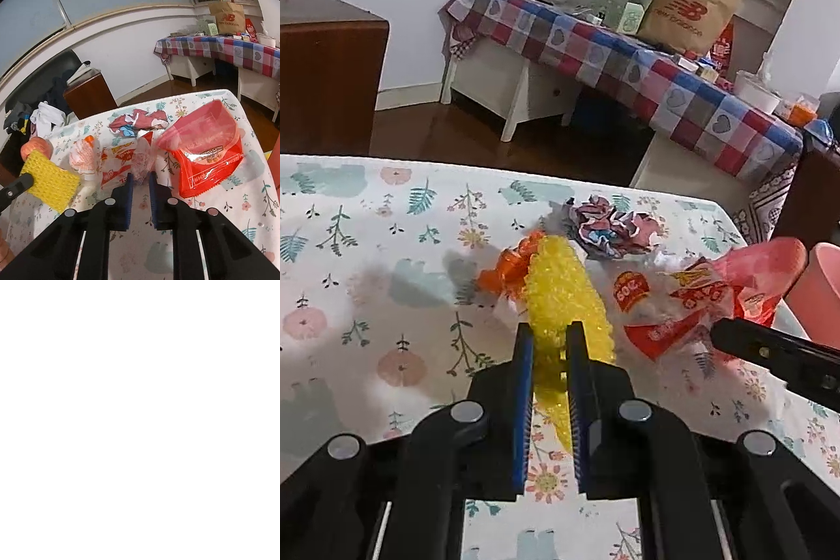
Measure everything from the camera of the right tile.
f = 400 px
**Question:** What does the crumpled pink-and-blue paper at x=613, y=226 measure lengthwise?
**Answer:** about 6.7cm

**Question:** Quick one: the floral tablecloth at x=307, y=365 or the crumpled pink-and-blue paper at x=613, y=226, which is farther out from the camera?
**Answer:** the crumpled pink-and-blue paper

**Question:** What's the camera's distance to the orange-printed wrapper at x=511, y=265?
**Answer:** about 20.8cm

